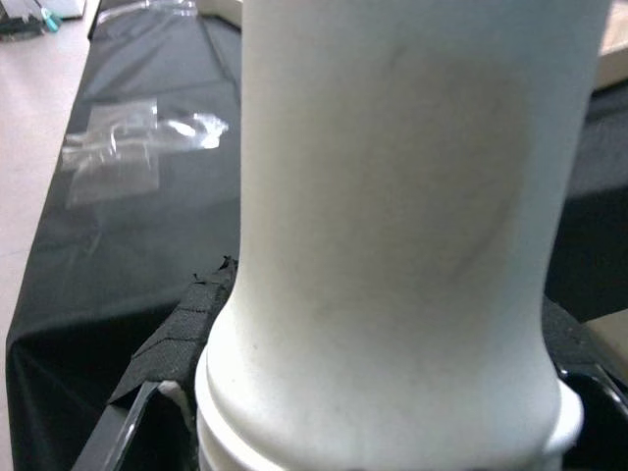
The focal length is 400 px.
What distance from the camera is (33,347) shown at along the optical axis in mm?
183

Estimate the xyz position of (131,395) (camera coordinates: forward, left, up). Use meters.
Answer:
(0.061, 0.029, -0.025)

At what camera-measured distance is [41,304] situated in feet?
0.637

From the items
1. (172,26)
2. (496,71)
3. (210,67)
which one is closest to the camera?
(496,71)

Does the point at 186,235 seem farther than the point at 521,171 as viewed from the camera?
Yes

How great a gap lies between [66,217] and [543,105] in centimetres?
27.0

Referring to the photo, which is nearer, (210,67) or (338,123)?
(338,123)

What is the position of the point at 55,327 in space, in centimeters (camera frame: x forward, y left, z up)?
(18.5, 12.2, -4.2)

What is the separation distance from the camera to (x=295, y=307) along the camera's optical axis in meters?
0.058

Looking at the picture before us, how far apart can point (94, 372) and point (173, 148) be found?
0.175 meters

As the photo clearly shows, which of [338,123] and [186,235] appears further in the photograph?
[186,235]

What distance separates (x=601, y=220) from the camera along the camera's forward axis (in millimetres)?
250

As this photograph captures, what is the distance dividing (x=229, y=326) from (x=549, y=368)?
0.167 feet

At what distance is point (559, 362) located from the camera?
6.4 centimetres

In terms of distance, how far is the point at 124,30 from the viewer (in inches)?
21.78

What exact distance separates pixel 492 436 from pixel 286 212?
42mm

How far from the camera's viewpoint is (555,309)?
2.86 inches

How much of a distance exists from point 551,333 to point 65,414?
21.5 cm

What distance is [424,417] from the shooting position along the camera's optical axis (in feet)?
0.182

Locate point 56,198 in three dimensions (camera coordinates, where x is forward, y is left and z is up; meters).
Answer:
(0.262, 0.173, 0.025)

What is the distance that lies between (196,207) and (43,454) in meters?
0.146

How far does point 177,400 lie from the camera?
0.062m

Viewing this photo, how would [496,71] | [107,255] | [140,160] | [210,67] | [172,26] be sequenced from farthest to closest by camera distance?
[172,26] → [210,67] → [140,160] → [107,255] → [496,71]
